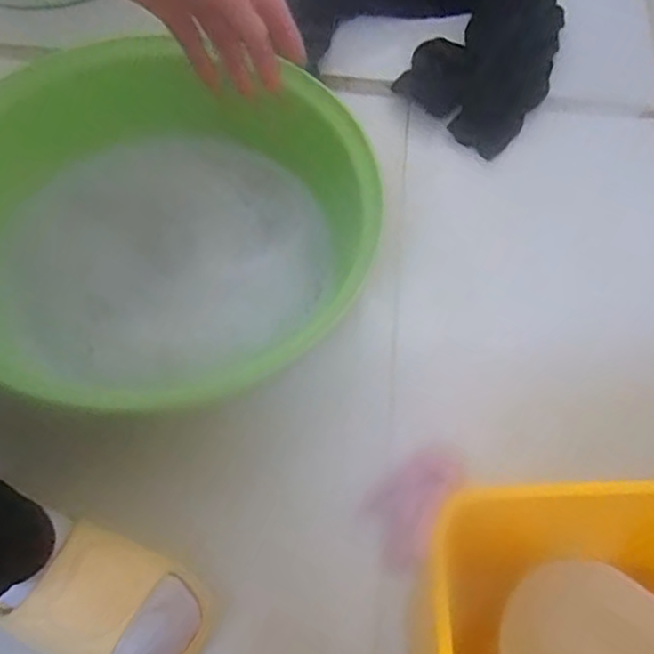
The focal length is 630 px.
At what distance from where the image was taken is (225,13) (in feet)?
1.289

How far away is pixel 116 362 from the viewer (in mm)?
579

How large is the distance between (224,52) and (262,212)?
235 mm

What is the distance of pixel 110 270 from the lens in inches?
24.23

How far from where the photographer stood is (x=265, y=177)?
65.3 centimetres

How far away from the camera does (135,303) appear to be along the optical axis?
61.0 cm

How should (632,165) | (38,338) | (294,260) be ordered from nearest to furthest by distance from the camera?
(38,338), (294,260), (632,165)

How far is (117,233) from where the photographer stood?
0.627 meters

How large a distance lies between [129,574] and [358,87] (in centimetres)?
60.7

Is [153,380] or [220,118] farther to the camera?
[220,118]

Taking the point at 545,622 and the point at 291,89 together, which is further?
the point at 291,89

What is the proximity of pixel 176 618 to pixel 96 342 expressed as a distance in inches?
10.06

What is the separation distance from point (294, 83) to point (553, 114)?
1.168 feet

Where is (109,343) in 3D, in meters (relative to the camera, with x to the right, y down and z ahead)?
(-0.200, 0.015, 0.586)

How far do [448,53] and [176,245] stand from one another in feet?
1.369

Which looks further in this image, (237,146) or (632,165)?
(632,165)

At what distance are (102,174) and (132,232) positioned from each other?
2.52 inches

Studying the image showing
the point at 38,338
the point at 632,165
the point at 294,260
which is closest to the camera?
the point at 38,338

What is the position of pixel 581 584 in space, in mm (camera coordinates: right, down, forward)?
(188, 190, 455)

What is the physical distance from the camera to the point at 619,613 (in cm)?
44.1

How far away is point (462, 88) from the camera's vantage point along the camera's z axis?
77.5 centimetres

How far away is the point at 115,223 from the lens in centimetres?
63.0

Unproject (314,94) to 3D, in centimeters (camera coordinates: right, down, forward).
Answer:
(-1.1, -21.1, 59.2)
